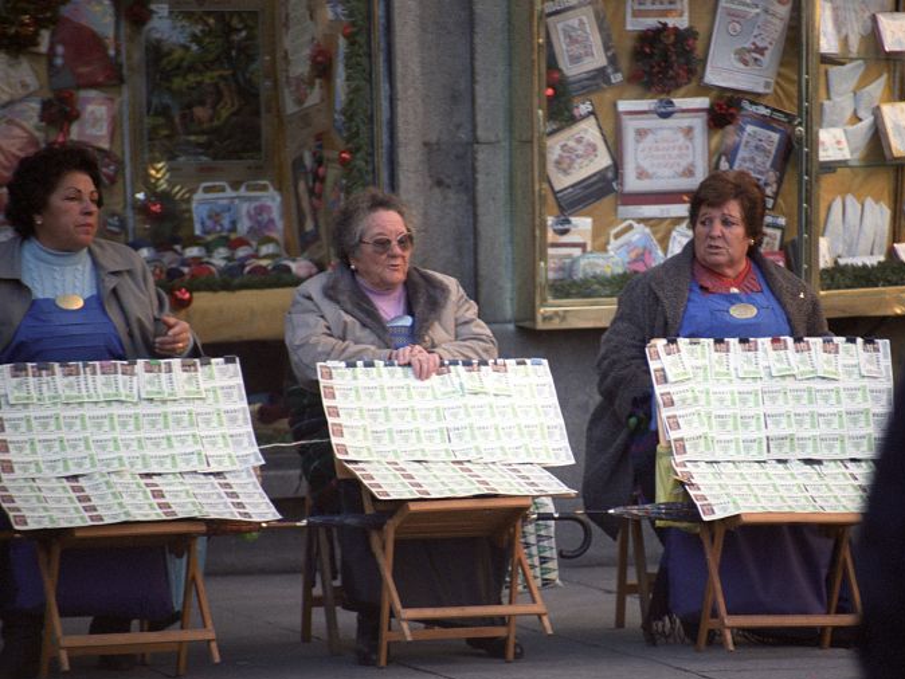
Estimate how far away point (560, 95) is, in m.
16.406
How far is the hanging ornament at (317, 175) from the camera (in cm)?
1700.0
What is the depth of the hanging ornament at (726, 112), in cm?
1693.7
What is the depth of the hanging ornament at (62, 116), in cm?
1659.4
